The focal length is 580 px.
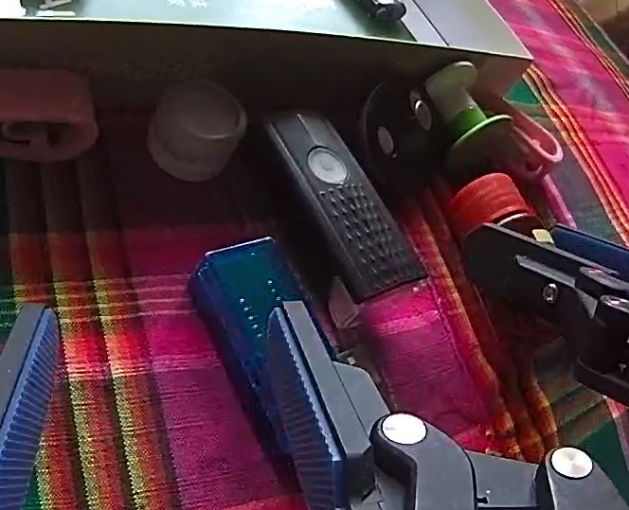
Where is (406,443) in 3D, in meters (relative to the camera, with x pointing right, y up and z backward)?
(0.015, -0.028, -0.083)

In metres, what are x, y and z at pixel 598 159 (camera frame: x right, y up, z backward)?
(0.165, 0.046, -0.304)

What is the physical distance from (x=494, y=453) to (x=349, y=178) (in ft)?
0.319

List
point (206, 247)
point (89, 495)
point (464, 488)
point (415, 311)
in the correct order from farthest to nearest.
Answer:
point (415, 311) > point (206, 247) > point (89, 495) > point (464, 488)

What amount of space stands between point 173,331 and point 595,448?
0.520 feet

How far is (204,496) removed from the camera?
0.127m

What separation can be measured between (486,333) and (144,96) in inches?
5.39

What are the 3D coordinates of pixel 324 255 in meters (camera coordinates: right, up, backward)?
(0.003, 0.000, -0.161)

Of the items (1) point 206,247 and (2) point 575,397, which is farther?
(2) point 575,397

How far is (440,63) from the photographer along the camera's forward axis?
8.56 inches

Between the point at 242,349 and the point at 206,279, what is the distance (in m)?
0.020

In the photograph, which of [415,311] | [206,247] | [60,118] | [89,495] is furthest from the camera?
[415,311]

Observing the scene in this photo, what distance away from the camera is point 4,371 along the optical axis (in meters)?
0.086

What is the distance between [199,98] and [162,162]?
22 mm

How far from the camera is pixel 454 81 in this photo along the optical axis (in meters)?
0.219

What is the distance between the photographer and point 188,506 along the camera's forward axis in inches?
4.87

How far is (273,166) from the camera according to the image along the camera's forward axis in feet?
0.549

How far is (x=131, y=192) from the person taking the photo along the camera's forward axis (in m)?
0.160

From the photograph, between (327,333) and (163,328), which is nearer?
(163,328)

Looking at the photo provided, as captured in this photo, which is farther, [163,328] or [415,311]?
[415,311]

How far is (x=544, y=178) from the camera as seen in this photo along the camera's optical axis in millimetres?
265

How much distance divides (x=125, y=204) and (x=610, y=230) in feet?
0.774

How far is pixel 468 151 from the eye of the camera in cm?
22.0
